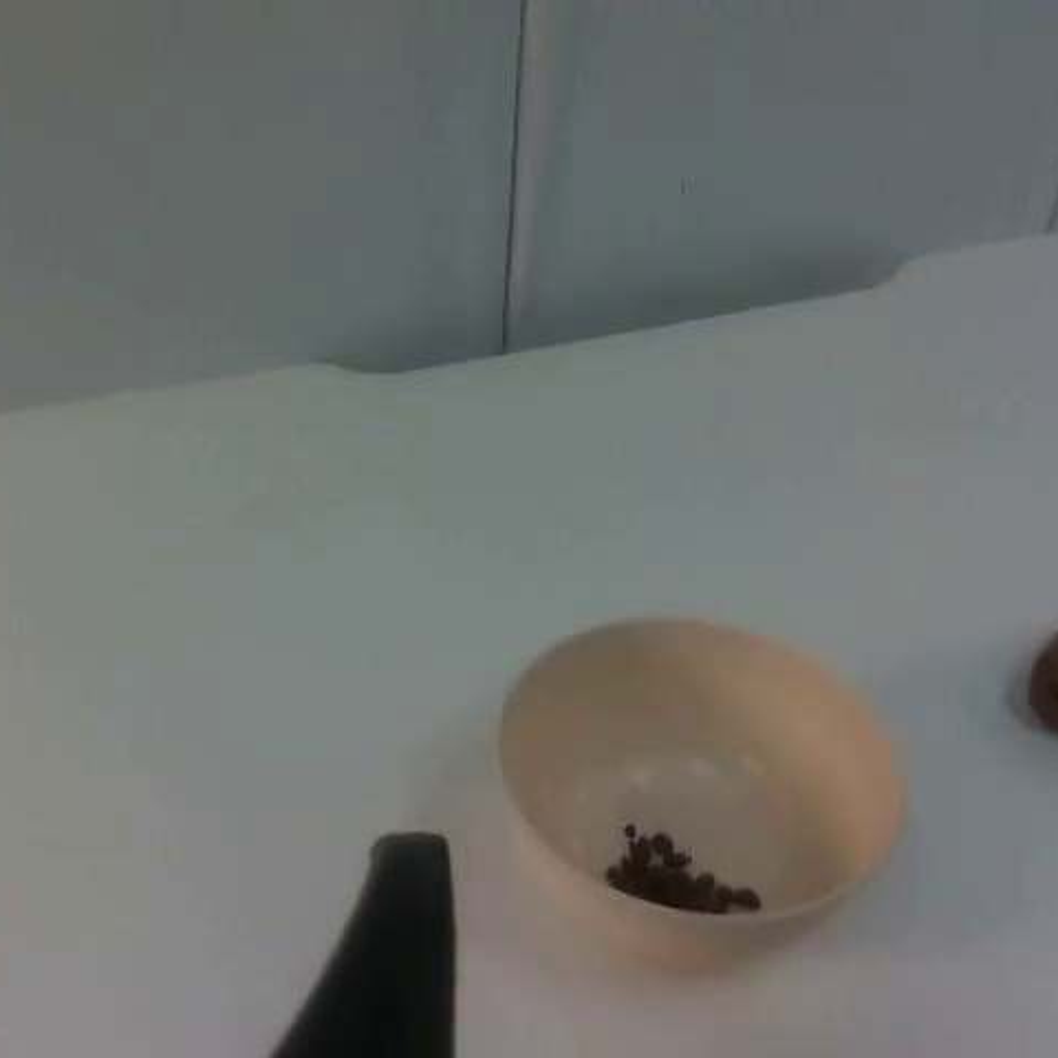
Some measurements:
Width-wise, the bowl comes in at 14.5 centimeters.
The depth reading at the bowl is 56.4 centimeters.
